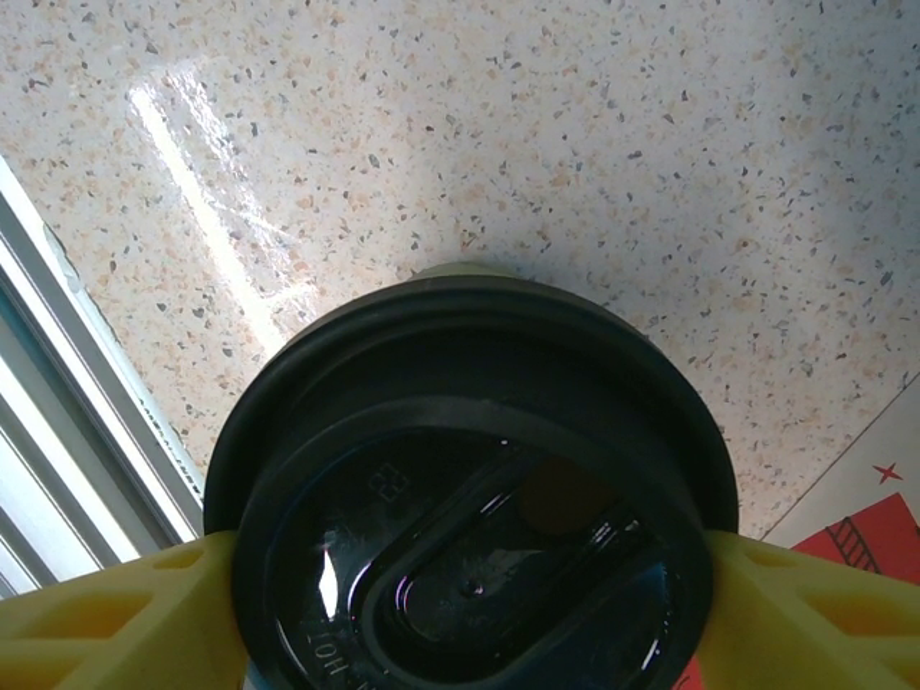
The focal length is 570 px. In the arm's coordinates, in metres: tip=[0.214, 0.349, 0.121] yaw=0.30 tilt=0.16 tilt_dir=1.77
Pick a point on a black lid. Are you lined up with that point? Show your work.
Black lid: at (470, 480)
Spot straight below the gripper: (470, 559)
Offset right in the picture ≈ 0.000 m
Offset up in the picture ≈ 0.022 m
Picture right, in the arm's axes = (cos(yaw), sin(yaw)) = (cos(0.30), sin(0.30)) = (0.955, 0.296)
Picture up, in the arm's axes = (-sin(yaw), cos(yaw)) = (-0.296, 0.955)
Move = offset right × picture right + offset up × picture up = 0.000 × (0.955, 0.296) + 0.022 × (-0.296, 0.955) = (-0.007, 0.021) m
Goal = tip + move = (0.214, 0.349) + (-0.007, 0.021) = (0.207, 0.370) m
Length of the move = √((-0.007)² + 0.021²) = 0.022 m
Lined up (within 0.02 m)? 0.022 ≥ 0.02, so no
